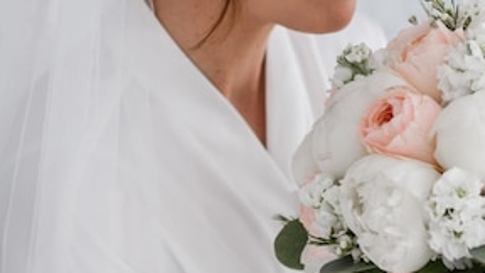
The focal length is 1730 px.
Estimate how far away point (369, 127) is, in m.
1.153
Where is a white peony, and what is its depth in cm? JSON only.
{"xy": [389, 211], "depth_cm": 113.0}
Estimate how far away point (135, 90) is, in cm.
129.8
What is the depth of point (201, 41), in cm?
134.7
